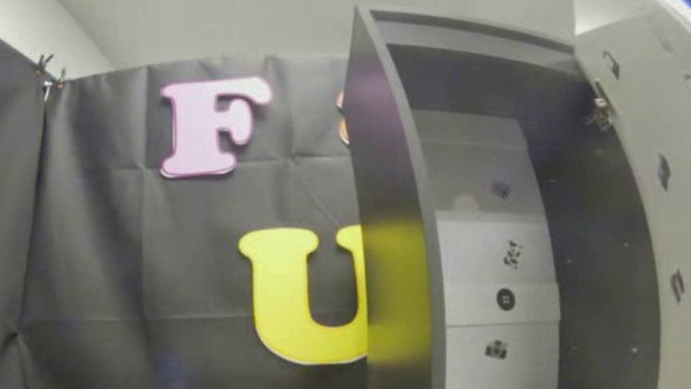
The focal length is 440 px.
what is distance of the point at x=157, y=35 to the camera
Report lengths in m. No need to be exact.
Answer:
2.49 m
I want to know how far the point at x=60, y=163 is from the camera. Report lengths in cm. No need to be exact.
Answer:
93 cm
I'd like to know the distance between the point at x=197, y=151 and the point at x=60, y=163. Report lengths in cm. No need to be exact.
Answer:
37 cm
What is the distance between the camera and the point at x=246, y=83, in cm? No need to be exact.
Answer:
112 cm
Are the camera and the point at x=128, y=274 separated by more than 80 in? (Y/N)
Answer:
N
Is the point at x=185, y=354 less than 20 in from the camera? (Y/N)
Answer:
N
